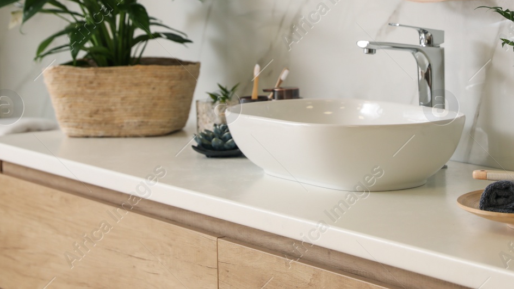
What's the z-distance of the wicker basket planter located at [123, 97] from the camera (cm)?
286.0 centimetres
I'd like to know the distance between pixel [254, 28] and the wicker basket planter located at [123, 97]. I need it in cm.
33.3 centimetres
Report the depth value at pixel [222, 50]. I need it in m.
3.087 metres
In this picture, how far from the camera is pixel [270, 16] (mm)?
2939 millimetres
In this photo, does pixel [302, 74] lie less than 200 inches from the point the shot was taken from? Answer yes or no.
yes
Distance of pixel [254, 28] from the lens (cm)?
299.0 centimetres
